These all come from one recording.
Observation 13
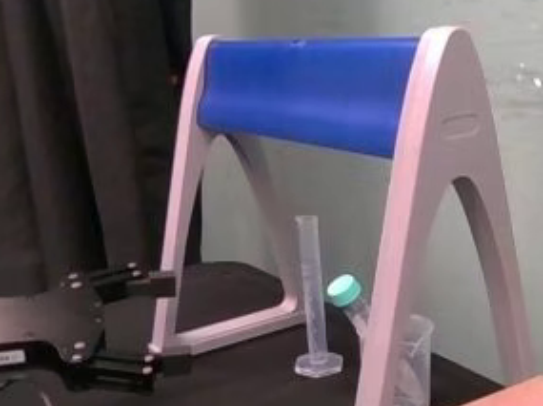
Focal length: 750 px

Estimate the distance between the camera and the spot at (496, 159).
It's roughly 17.2 inches from the lens.
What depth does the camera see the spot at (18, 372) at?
17.9 inches or so.
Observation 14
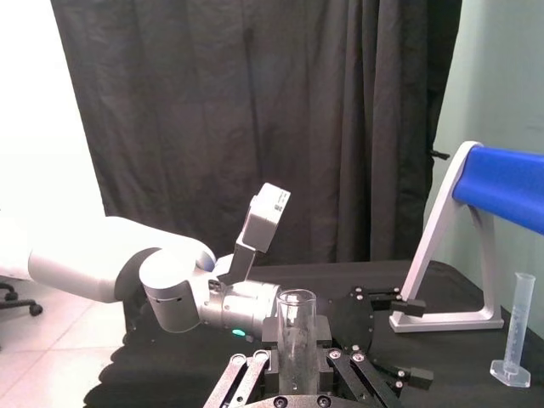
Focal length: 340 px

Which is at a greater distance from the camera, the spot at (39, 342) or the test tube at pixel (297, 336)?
Probably the spot at (39, 342).
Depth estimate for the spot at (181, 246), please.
The camera is 15.2 inches from the spot at (181, 246).
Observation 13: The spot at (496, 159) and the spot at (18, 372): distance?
12.4 inches
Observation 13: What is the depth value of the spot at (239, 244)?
Its depth is about 60.3 inches.
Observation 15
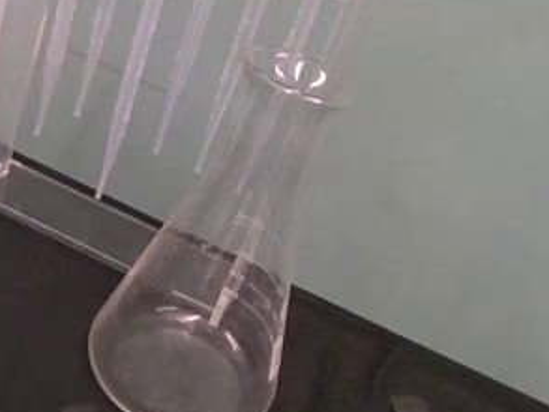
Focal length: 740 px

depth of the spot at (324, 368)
The spot at (324, 368) sits about 14.9 inches away.
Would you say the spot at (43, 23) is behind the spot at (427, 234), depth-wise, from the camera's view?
No.
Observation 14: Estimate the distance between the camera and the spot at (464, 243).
Roughly 45.5 inches.
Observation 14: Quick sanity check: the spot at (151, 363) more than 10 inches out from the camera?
Yes.
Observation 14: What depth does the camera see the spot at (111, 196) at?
The depth is 50.5 inches.
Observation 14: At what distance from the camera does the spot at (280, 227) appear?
I'd estimate 47.5 inches.
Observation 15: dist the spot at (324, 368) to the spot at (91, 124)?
The distance is about 15.9 inches.
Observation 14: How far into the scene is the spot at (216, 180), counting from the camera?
That's 47.5 inches.
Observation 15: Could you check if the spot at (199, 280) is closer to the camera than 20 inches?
Yes.
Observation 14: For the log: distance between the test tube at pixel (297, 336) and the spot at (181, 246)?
10.6 inches or so.
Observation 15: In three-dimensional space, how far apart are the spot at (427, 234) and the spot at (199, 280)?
Roughly 15.4 inches.
